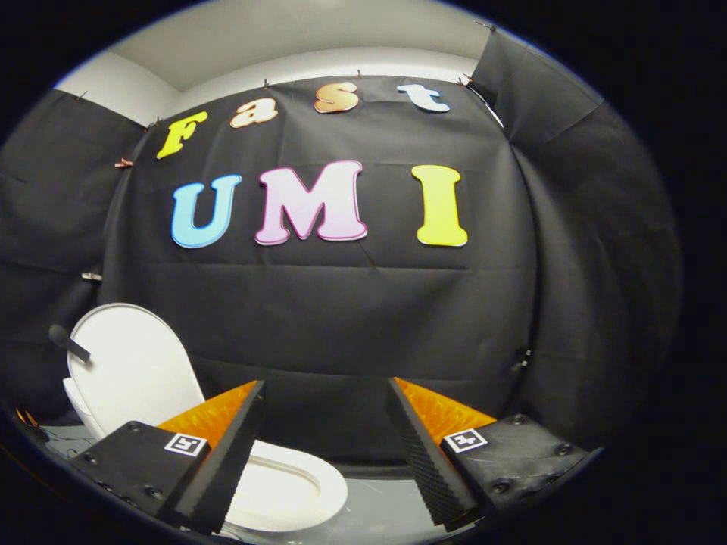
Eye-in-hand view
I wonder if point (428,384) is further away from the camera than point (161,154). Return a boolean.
false
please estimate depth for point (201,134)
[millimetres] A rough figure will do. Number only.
837
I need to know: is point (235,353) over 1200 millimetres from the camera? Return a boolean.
false
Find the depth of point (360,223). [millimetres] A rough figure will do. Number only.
742
